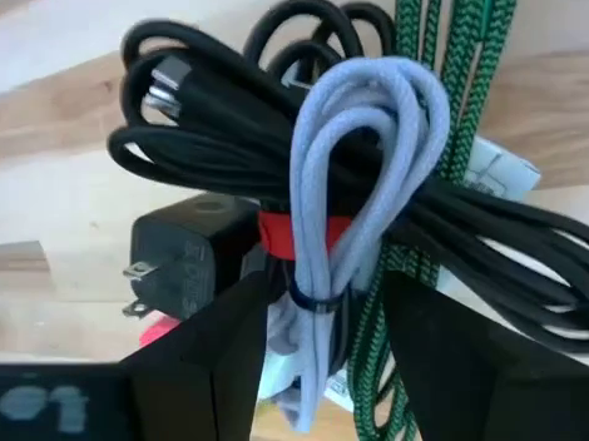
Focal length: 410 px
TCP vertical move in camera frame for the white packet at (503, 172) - Up.
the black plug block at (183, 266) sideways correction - Left: 4.3 cm.
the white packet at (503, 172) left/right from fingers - Right: 5.1 cm.
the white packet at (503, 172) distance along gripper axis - 1.9 cm.
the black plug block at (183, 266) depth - 12.1 cm.
